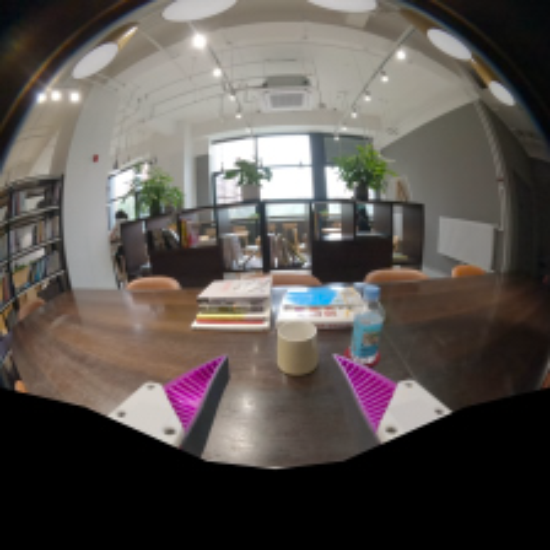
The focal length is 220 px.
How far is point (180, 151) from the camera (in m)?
5.005
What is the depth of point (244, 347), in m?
0.523
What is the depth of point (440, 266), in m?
3.254
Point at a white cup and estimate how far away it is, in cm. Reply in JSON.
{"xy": [300, 347], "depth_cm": 39.2}
